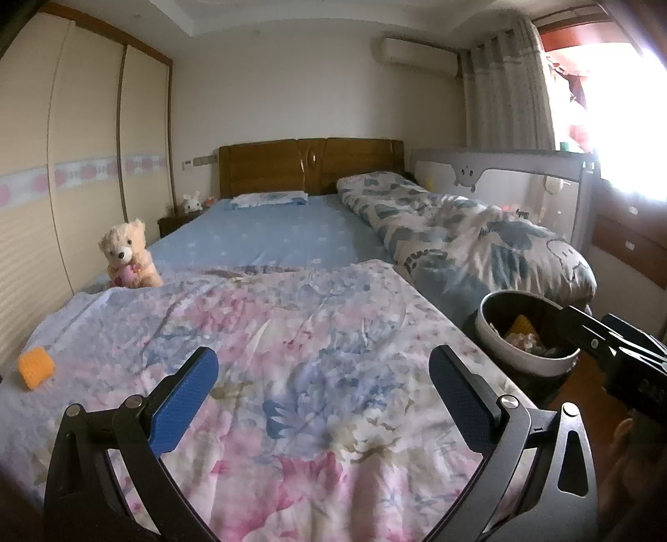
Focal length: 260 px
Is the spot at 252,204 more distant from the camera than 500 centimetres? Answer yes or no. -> No.
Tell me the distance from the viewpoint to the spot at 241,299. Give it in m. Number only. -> 0.449
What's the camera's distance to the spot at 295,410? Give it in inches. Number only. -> 9.0
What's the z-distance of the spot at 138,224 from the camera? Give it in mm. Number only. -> 537
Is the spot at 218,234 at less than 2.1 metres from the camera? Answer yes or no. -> Yes.
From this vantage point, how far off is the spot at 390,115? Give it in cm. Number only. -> 210.4
